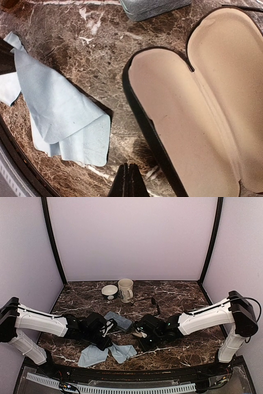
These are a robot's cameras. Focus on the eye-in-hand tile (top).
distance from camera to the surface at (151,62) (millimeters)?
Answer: The distance from the camera to the surface at (151,62) is 81mm.
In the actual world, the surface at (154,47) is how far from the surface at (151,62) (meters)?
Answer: As the crow flies, the surface at (154,47) to the surface at (151,62) is 0.040m.
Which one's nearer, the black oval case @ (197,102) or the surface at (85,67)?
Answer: Between the surface at (85,67) and the black oval case @ (197,102), the nearer to the camera turns out to be the black oval case @ (197,102).
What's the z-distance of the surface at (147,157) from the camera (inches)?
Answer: The surface at (147,157) has a depth from the camera of 4.5in.
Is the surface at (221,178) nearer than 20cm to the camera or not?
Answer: yep
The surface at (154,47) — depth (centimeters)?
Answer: The surface at (154,47) appears at a camera distance of 11.3cm.
